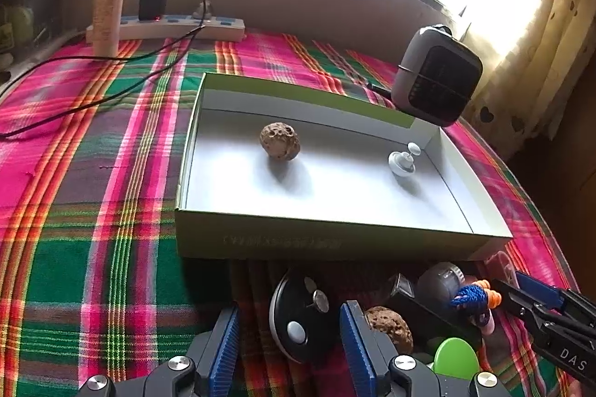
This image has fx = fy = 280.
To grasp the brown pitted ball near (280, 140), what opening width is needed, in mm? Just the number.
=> 23
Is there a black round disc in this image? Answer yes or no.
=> Yes.
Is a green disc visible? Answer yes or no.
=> Yes.
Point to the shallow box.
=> (327, 241)
